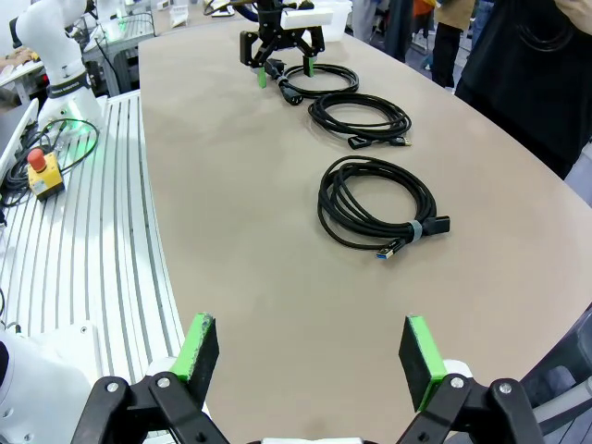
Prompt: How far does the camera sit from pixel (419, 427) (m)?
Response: About 0.072 m from the camera.

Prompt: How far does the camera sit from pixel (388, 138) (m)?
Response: About 0.456 m from the camera.

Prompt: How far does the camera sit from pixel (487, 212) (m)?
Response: About 0.377 m from the camera.

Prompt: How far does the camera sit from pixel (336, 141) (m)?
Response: About 0.463 m from the camera.

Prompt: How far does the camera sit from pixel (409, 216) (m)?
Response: About 0.366 m from the camera.

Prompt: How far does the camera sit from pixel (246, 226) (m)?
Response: About 0.353 m from the camera.

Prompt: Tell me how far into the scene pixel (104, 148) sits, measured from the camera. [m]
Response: That's 0.717 m.

